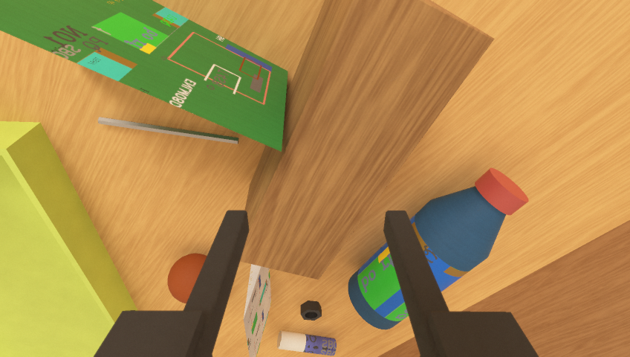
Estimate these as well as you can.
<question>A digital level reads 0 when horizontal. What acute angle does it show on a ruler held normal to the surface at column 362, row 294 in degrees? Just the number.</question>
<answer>23</answer>
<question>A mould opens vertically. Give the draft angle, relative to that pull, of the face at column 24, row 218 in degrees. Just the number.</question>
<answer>90</answer>
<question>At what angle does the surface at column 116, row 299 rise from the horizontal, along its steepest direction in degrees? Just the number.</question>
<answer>90</answer>
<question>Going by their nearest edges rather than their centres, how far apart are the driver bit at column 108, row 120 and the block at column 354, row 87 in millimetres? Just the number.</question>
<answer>17</answer>
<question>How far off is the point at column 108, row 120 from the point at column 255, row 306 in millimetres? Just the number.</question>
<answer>169</answer>
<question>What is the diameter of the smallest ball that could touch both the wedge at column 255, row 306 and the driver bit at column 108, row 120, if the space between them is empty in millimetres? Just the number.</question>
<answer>102</answer>
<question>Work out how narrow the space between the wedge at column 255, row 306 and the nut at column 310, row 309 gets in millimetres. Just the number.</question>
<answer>30</answer>
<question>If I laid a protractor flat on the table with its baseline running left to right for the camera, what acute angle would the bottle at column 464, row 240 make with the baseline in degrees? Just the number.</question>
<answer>60</answer>
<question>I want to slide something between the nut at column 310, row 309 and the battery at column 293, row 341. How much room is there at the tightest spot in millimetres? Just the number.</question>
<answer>40</answer>
